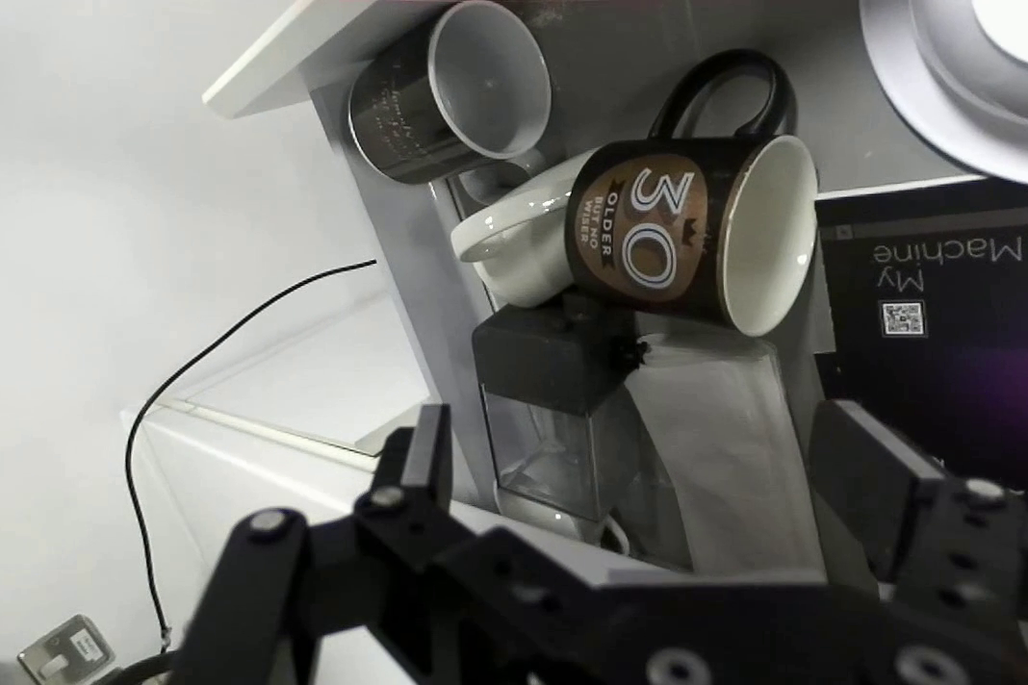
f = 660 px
Planning a pinch grasp on the dark mug near [689, 224]: how wide is it? Roughly is fine. Use a full sentence.
Answer:
The dark mug near [689, 224] has a width of 11 cm.
Which of the dark mug near [689, 224] and the white mug near [510, 239] is the camera farther from? Use a full sentence.
Answer:
Comparing the dark mug near [689, 224] with the white mug near [510, 239], the object at greater depth is the white mug.
How far from the dark mug near [689, 224] is the white mug near [510, 239]? Roughly is fine. Use a full sentence.
Answer:
As the crow flies, the white mug near [510, 239] to the dark mug near [689, 224] is 13 cm.
